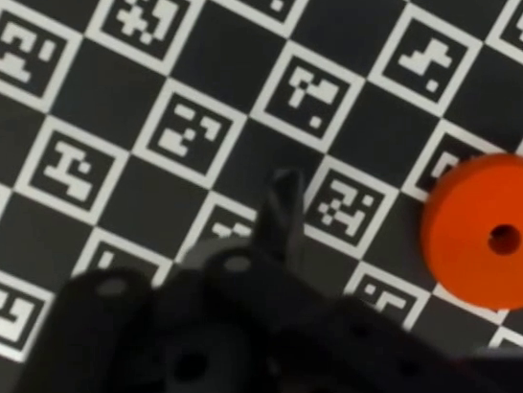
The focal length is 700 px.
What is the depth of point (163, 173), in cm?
16.3
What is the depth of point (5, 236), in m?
0.16
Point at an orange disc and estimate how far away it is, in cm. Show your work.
Pixel: (500, 219)
Opposite edges: (500, 154), (500, 309)
Span in the image = 309 - 154 = 155 px
Physical span ≈ 3.7 cm
Distance from the camera = focal length * physical span / span in the image = 700 * 3.7 / 155 = 16.7 cm
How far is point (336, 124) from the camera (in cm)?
16.3
